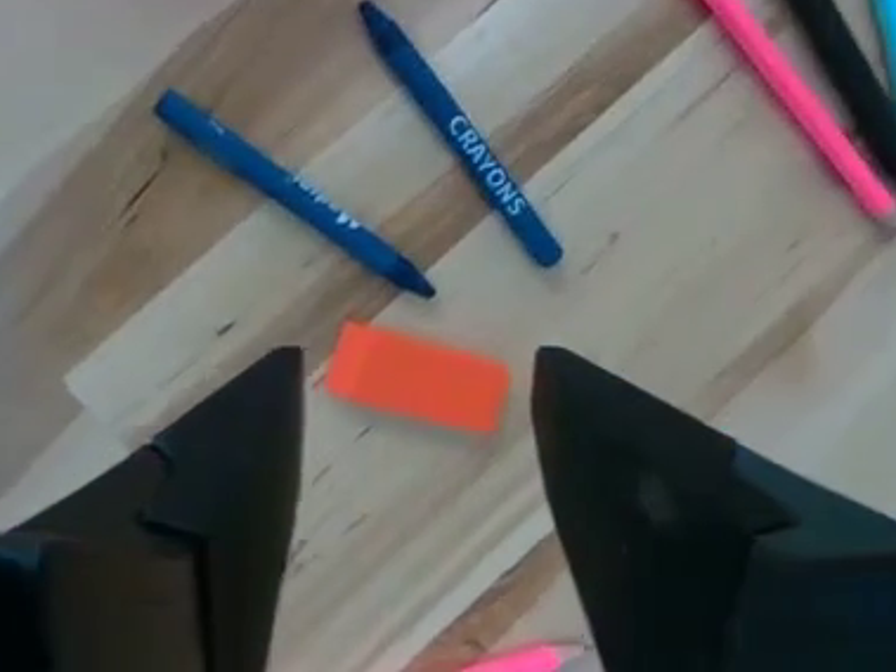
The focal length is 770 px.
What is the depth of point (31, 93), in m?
0.192
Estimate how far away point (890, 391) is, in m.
0.251
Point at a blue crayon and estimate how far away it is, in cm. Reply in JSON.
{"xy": [211, 138], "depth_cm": 19.9}
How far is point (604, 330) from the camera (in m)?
0.229
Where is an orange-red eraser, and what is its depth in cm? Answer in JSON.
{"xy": [421, 379], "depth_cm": 21.9}
